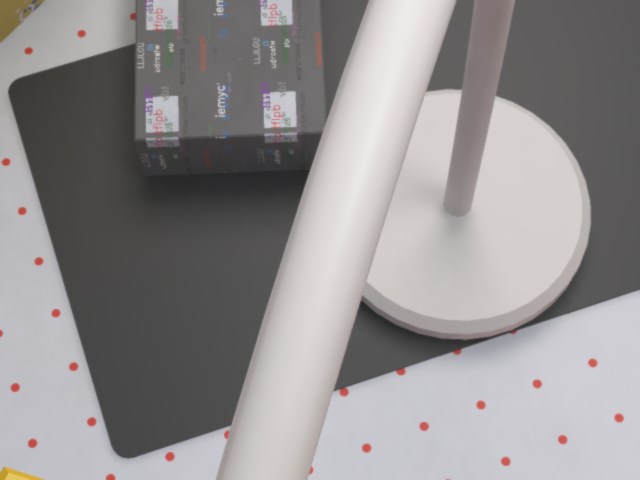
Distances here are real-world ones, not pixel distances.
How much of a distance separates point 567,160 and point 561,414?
127 millimetres

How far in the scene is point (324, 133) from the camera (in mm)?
239

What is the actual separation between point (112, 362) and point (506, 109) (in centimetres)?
23.3

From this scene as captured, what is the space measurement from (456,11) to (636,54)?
0.098 meters

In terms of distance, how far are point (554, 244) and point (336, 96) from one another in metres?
0.474

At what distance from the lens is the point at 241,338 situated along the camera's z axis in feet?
2.304

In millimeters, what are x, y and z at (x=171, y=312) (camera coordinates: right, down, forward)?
(-73, 36, 708)

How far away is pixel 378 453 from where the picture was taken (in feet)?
2.238

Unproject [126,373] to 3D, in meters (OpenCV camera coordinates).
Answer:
(-0.093, 0.064, 0.696)

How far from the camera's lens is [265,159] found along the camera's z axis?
28.48 inches

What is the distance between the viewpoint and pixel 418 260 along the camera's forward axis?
69.8 centimetres

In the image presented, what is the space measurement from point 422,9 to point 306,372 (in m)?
0.065

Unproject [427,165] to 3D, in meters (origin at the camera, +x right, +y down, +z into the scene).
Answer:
(0.053, -0.037, 0.718)

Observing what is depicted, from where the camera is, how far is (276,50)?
0.717 m

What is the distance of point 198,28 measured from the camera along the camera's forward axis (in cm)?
72.2

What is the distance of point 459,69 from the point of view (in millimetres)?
759

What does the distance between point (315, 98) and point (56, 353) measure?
177 millimetres

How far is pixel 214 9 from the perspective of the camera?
72.6 centimetres
